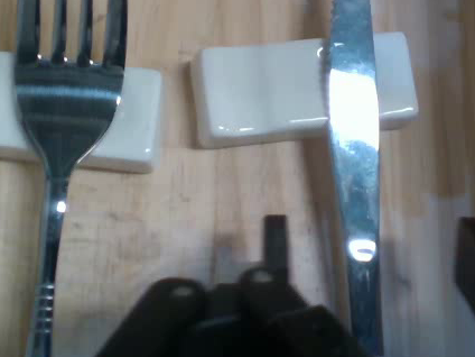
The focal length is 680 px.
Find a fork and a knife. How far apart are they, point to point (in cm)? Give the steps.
Fork: at (62, 111), depth ≈ 20.8 cm
Knife: at (354, 140), depth ≈ 22.8 cm
Gap in the image plane ≈ 9.3 cm
Depth gap = 22.8 − 20.8 = 2.0 cm
Total distance = √(gap in the image plane² + depth gap²) = √(9.3² + 2.0²) = 9.5 cm
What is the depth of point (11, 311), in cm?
21.1
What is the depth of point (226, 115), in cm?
22.1
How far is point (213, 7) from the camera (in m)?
0.245
